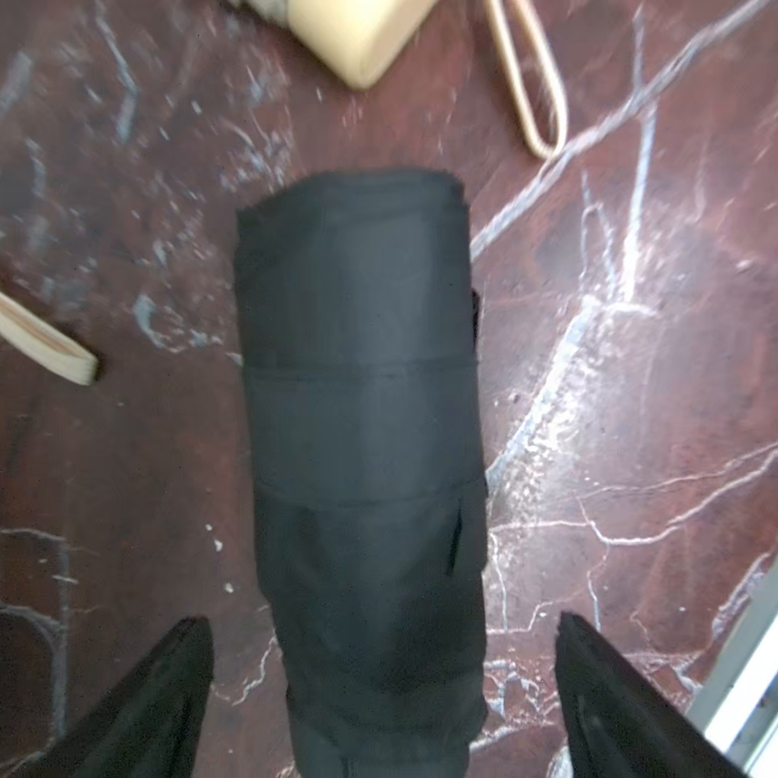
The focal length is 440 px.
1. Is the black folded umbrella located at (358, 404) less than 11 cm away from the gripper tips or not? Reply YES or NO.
YES.
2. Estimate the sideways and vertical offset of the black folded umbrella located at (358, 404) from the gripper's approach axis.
Left: 0.5 cm, up: 4.2 cm.
